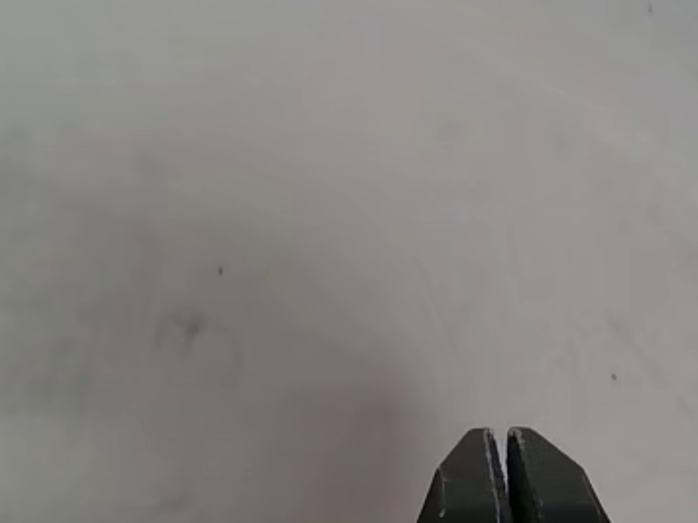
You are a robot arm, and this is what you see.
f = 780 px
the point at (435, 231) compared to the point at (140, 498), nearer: the point at (140, 498)
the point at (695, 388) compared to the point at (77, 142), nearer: the point at (77, 142)
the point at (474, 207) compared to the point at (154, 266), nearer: the point at (154, 266)
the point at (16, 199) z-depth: 0.13 m
